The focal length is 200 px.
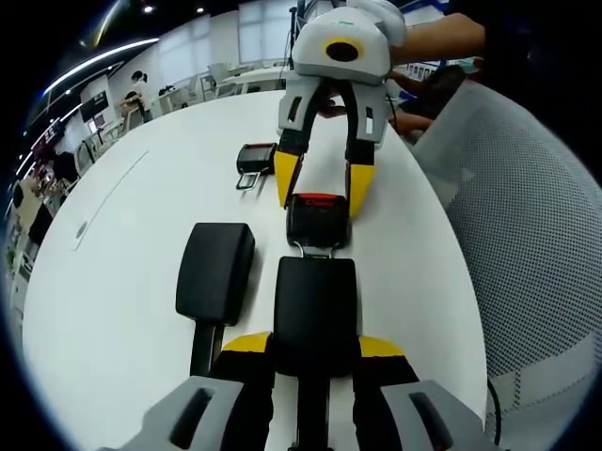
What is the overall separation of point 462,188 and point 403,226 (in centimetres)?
16.2

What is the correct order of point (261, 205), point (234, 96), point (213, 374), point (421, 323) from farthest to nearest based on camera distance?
point (234, 96) > point (261, 205) > point (421, 323) > point (213, 374)

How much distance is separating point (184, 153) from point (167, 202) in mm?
135

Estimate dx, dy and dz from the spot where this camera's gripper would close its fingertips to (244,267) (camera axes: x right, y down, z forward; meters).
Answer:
(-0.051, -0.037, 0.025)

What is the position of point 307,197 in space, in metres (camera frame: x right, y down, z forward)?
(-0.002, -0.035, 0.167)

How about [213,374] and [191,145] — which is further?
[191,145]

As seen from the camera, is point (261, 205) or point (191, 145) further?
point (191, 145)

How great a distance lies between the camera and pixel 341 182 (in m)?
0.226

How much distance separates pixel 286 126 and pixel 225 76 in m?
2.689

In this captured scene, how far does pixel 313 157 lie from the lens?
0.258 metres

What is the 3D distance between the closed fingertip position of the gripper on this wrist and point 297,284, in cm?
3.3

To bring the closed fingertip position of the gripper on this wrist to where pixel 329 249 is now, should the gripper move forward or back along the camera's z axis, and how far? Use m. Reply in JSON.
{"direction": "forward", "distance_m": 0.051}

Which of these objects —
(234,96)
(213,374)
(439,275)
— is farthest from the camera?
(234,96)

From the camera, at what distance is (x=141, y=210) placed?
0.197 meters

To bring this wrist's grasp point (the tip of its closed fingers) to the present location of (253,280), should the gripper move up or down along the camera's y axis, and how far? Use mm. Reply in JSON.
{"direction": "up", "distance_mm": 25}

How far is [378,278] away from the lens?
0.156m

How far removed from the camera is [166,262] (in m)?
0.157

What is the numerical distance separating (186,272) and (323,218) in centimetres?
11.3

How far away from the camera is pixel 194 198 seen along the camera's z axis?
0.208m

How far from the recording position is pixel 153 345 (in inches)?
4.36

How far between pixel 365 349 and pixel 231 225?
4.88 inches

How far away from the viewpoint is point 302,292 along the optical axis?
0.109 metres

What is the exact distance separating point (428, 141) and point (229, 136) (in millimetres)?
351

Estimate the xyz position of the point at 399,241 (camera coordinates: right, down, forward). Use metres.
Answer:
(0.086, 0.003, 0.178)

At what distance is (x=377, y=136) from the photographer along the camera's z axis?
15.6cm

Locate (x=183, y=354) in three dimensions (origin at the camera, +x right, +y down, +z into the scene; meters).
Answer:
(-0.096, 0.089, 0.112)
